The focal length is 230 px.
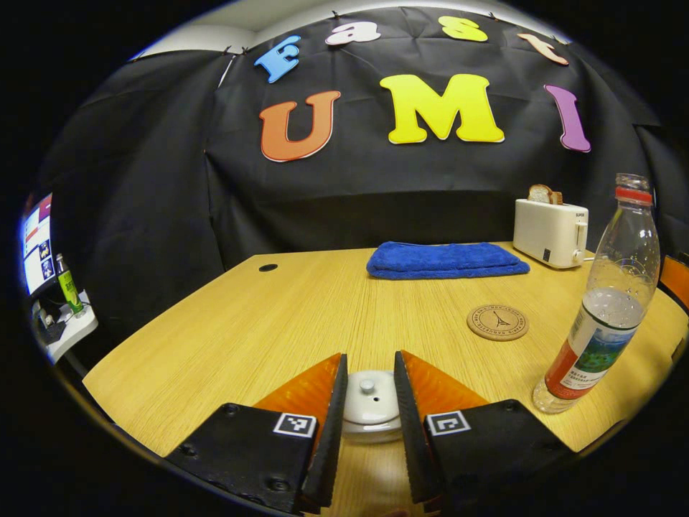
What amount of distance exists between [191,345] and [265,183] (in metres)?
0.584

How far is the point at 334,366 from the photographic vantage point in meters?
0.130

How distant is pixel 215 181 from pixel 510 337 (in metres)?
0.964

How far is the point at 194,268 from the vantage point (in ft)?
2.288

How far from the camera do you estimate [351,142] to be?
569 millimetres

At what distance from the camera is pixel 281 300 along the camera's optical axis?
0.387 m

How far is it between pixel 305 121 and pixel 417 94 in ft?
1.153

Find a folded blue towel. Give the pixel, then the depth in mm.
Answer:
(446,260), 422 mm

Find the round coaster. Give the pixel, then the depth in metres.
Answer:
(497,322), 0.233 metres

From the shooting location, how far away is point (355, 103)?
53.4cm

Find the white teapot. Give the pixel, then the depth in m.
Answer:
[371,409], 0.098 m

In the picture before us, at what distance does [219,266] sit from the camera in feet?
2.566

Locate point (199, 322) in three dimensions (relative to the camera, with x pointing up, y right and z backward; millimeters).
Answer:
(-121, -257, -327)

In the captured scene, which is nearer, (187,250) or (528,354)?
(528,354)

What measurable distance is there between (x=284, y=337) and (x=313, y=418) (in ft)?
0.740

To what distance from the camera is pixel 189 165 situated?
64.4 cm

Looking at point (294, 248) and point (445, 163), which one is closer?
point (445, 163)

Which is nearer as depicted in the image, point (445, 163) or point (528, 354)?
point (528, 354)

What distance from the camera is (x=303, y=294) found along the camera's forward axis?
405 mm

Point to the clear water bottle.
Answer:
(613, 302)

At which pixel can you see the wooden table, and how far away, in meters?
(259, 323), 0.317 meters

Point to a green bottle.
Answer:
[67, 286]

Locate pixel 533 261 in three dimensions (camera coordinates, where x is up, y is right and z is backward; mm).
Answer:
(-4, 440, -404)
